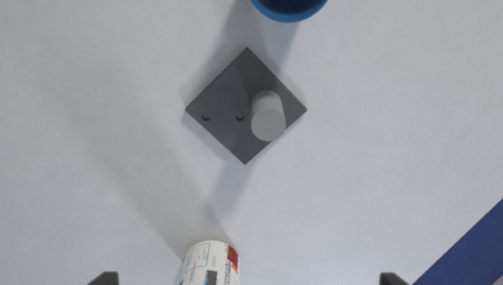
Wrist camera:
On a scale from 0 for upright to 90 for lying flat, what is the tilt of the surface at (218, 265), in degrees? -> 0°.
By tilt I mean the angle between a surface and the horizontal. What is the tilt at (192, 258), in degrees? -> 90°.
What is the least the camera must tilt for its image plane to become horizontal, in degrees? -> 24°.
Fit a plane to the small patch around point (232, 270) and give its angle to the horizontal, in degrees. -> 90°.
